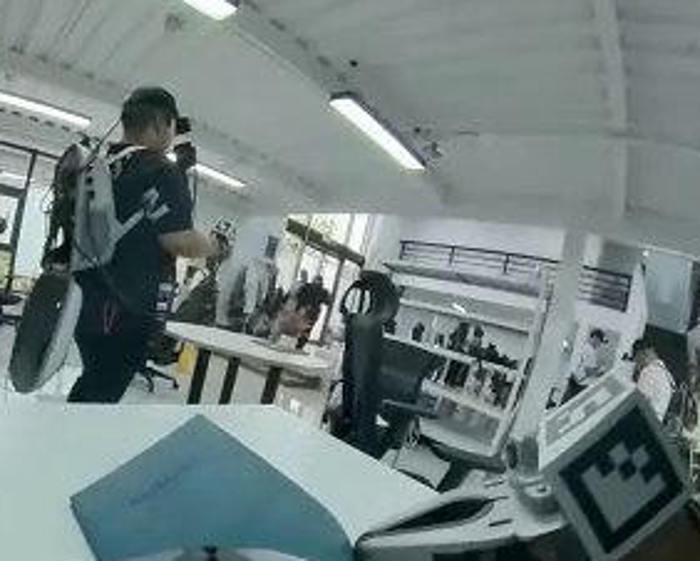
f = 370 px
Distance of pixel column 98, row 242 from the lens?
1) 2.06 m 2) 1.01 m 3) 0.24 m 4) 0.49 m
2

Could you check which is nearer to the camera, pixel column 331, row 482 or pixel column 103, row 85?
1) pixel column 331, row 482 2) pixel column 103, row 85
1

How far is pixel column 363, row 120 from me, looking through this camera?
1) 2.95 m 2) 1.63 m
1

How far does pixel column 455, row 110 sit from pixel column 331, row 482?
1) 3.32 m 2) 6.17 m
1

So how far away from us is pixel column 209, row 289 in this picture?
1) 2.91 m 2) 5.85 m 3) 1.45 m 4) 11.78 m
1

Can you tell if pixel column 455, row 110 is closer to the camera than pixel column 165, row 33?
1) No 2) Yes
1

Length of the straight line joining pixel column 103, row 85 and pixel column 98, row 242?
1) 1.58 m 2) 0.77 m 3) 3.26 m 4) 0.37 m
3

